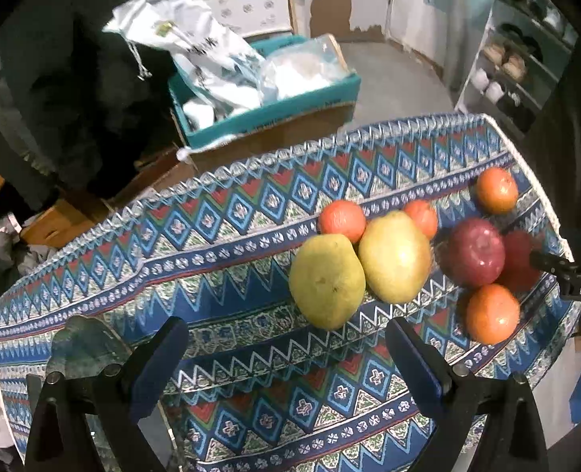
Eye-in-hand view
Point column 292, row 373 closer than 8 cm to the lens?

No.

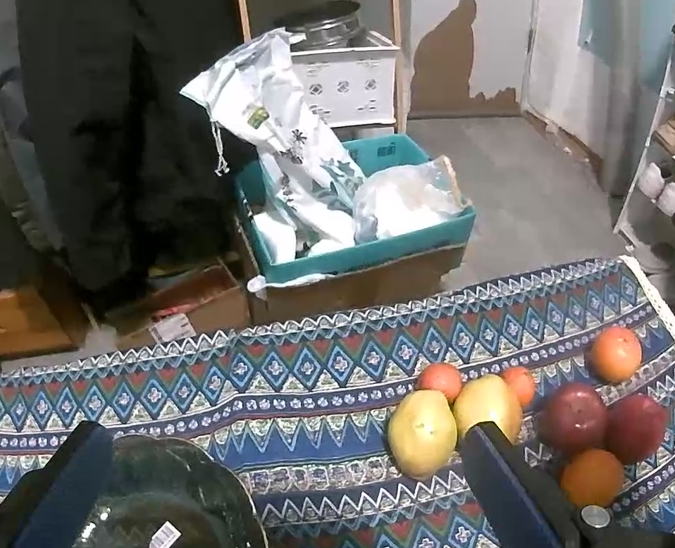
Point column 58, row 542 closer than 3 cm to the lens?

No.

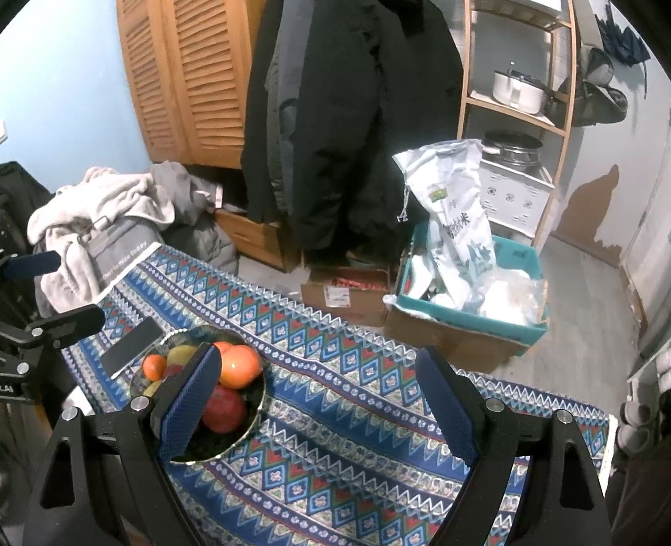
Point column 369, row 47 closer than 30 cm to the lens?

No.

